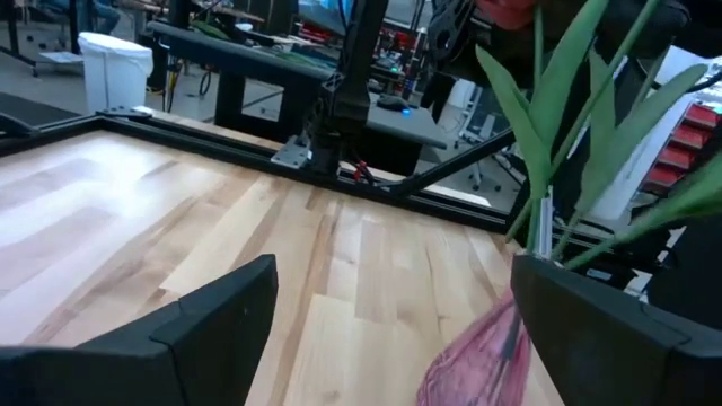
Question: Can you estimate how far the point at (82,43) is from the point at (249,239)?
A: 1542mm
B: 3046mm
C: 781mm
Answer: B

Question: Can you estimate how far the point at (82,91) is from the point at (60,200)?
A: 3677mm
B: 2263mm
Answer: A

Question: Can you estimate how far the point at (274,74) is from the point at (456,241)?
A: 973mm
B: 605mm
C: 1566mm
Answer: B

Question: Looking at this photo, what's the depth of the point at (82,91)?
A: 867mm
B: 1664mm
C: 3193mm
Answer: C

